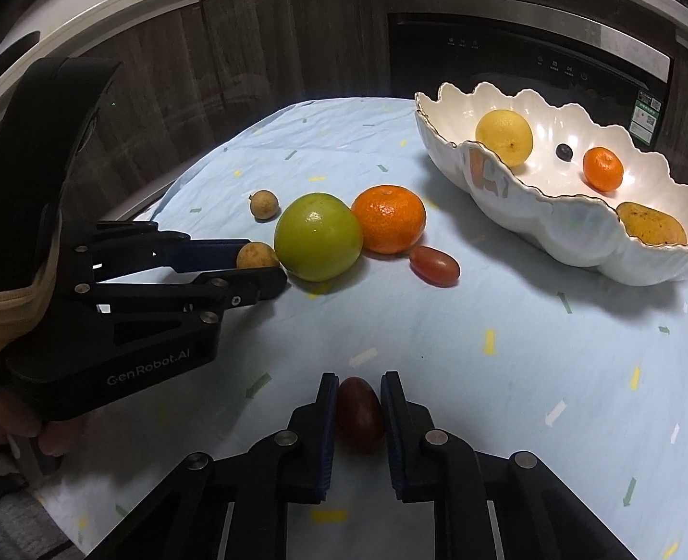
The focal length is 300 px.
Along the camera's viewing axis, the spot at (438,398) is 11.7 centimetres out.
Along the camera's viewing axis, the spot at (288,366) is 13.5 centimetres out.
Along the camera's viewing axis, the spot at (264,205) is 20.9 centimetres out.
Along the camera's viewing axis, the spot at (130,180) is 42.1 centimetres out.
